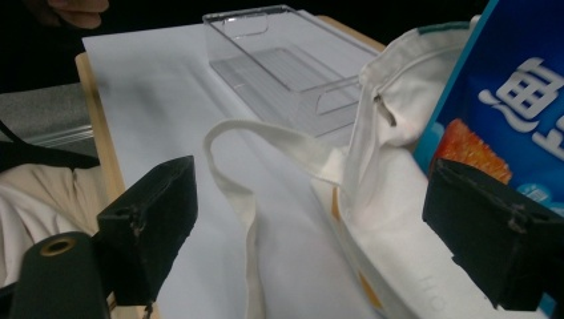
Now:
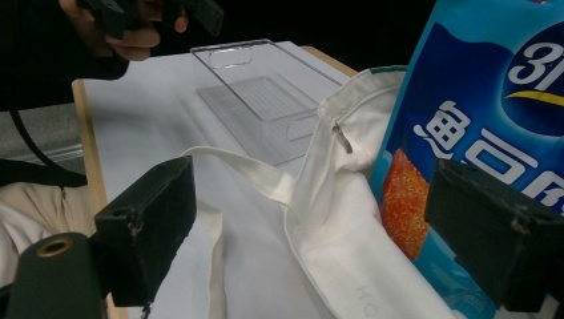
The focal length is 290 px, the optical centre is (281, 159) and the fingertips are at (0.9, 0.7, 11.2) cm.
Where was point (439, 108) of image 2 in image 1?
[518, 68]
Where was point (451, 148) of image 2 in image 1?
[536, 115]
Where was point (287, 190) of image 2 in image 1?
[338, 168]
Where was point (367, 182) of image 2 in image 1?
[414, 159]
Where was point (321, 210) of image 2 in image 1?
[366, 190]
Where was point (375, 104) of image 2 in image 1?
[420, 70]
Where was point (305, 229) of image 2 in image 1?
[352, 211]
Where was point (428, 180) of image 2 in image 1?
[502, 153]
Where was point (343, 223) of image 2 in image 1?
[394, 205]
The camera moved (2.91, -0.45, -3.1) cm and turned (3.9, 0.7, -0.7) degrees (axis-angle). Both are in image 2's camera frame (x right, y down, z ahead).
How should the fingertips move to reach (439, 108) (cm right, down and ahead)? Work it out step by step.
Same point in image 1: (518, 68)
Lens distortion: small
Corrected for the turn = (518, 68) rotated by (-3.9, -0.7, 0.7) degrees = (509, 93)
Disparity in x = 509 - 439 = 70 px
Pixels from centre = 509 - 281 = 228 px
Depth = (focal length × move right - pixels from centre × move ahead) / disparity = (290 × 2.91 - 228 × (-3.1)) / 70 = (843.9 - (-706.8)) / 70 = 1550.7 / 70 = 22.2 cm
Right of the camera = (x - centre x) × depth / focal length = (439 - 281) × 22.2 / 290 = 12.1 cm
Down from the camera = (y - centre y) × depth / focal length = (108 - 159) × 22.2 / 290 = -3.9 cm
Offset = (right, down, depth) - fingertips = (12.1, -3.9, 22.2) - (0.9, 0.7, 11.2) = (11.2, -4.6, 11.0) cm
Would the fingertips close on that exact spot? no
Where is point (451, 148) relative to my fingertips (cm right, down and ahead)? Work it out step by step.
Same point in image 1: (536, 115)
Lens distortion: small
Corrected for the turn = (536, 115) rotated by (-3.9, -0.7, 0.7) degrees = (528, 138)
Disparity in x = 528 - 451 = 77 px
Pixels from centre = 528 - 281 = 247 px
Depth = (focal length × move right - pixels from centre × move ahead) / disparity = (290 × 2.91 - 247 × (-3.1)) / 77 = (843.9 - (-765.7)) / 77 = 1609.6 / 77 = 20.9 cm
Right of the camera = (x - centre x) × depth / focal length = (451 - 281) × 20.9 / 290 = 12.3 cm
Down from the camera = (y - centre y) × depth / focal length = (148 - 159) × 20.9 / 290 = -0.8 cm
Offset = (right, down, depth) - fingertips = (12.3, -0.8, 20.9) - (0.9, 0.7, 11.2) = (11.4, -1.5, 9.7) cm
Would the fingertips close on that exact spot? no
